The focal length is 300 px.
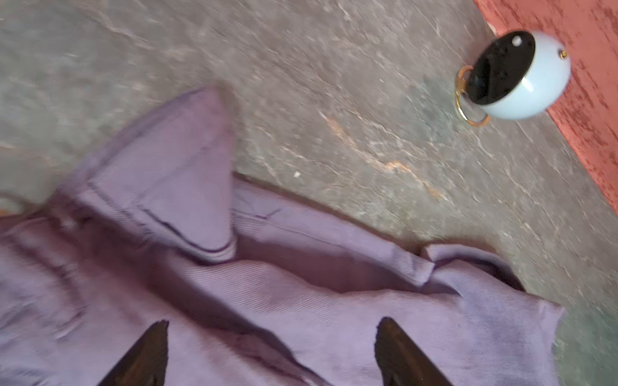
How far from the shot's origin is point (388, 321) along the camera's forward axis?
0.100 m

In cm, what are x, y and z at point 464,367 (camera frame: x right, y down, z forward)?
(14.0, 14.8, 31.1)

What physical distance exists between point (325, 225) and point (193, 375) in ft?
0.509

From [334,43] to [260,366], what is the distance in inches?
11.37

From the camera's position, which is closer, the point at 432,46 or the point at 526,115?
the point at 526,115

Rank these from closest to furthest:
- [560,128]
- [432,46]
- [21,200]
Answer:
[21,200] < [432,46] < [560,128]

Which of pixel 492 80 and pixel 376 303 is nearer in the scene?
pixel 376 303

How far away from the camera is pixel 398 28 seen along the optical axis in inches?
14.32

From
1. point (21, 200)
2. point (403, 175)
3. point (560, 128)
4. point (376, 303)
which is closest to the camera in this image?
point (21, 200)

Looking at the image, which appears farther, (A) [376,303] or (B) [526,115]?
(B) [526,115]

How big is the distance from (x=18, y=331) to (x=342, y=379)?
22.5cm

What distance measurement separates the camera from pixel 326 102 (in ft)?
1.012

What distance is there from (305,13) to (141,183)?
232 mm

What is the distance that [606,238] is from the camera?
1.681ft

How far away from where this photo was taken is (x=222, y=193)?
0.225 m

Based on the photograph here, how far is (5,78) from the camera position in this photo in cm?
18.5

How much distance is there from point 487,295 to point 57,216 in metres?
0.369

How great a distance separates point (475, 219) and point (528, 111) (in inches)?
4.91

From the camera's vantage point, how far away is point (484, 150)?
1.346 ft

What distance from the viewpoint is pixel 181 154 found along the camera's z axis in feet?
0.698

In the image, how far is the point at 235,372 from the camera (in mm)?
189

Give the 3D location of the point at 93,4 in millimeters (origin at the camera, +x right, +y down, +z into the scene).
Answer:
(-176, -145, 214)

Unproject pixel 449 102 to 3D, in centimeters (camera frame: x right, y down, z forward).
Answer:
(17.2, -10.7, 39.0)
